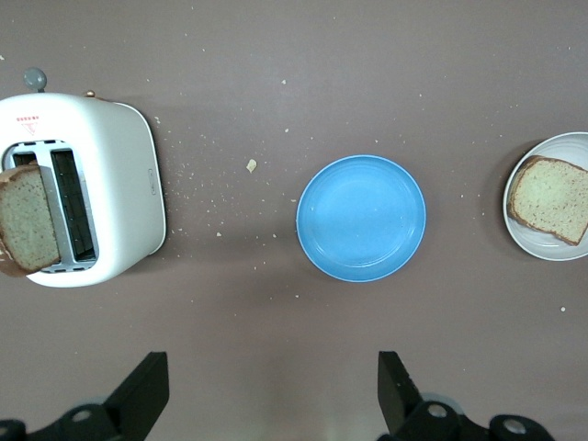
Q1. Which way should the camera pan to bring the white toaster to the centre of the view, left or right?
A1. left

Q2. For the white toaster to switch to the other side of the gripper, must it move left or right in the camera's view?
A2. right

